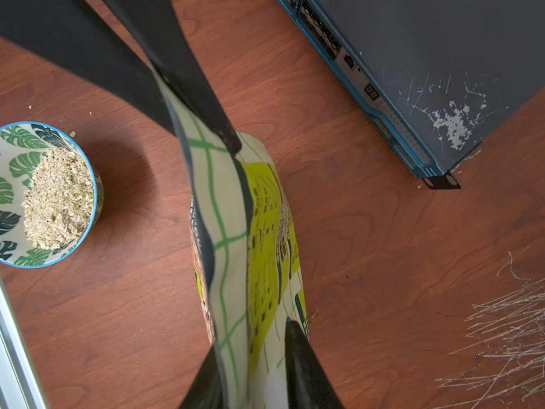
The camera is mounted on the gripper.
Q: If the hand keeps moving straight where it points, how far until the fingertips are level with the breakfast bowl at pixel column 5, row 158, in centimetres?
A: About 16.1 cm
Q: Determine if the breakfast bowl at pixel column 5, row 158 is positioned left of the end effector.
A: Yes
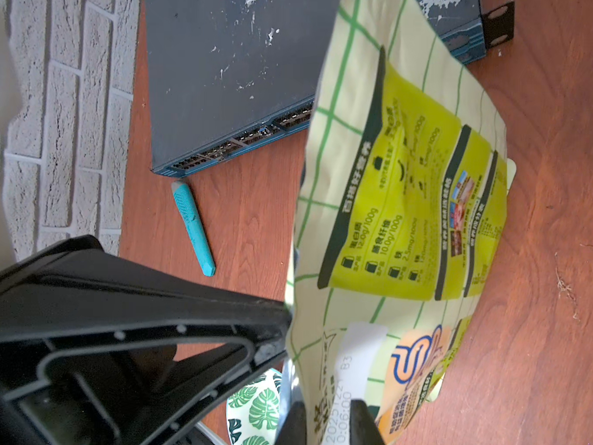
Q: If the hand keeps moving straight where it points, how far until the fingertips are level with the teal utility knife at pixel column 184, row 199, in centimetres?
A: About 37.3 cm
Q: Determine if the teal utility knife at pixel column 184, row 199 is positioned left of the end effector.
A: Yes
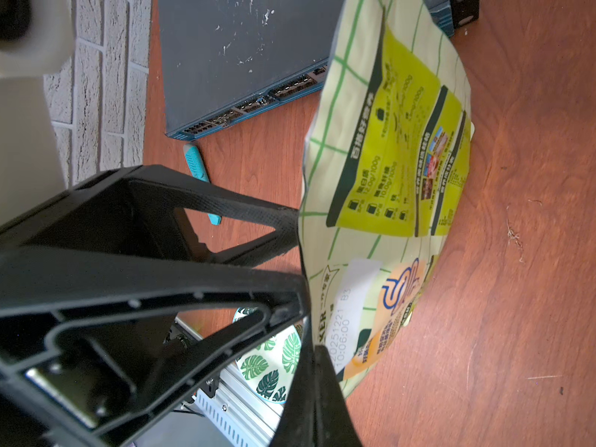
Q: If the hand keeps moving straight where it points, how far until the fingertips are level with the teal utility knife at pixel column 193, row 159, in centimetres?
A: About 38.6 cm
Q: Determine if the teal utility knife at pixel column 193, row 159 is positioned left of the end effector.
A: Yes
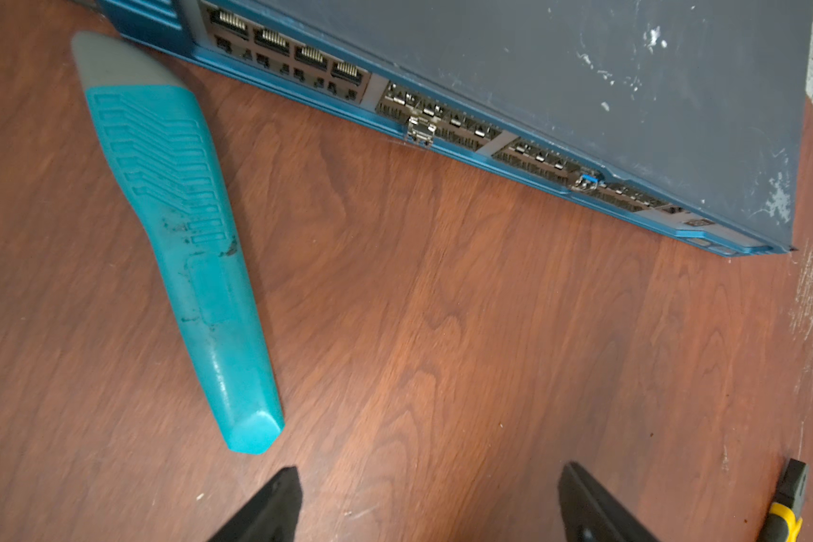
Q: If the hand keeps moving straight where it points, how far until the fingertips are level with the teal utility knife at pixel column 146, row 113, in centimetres?
A: About 6.8 cm
Q: Determine if the teal utility knife at pixel column 146, row 113 is positioned left of the end effector.
A: Yes
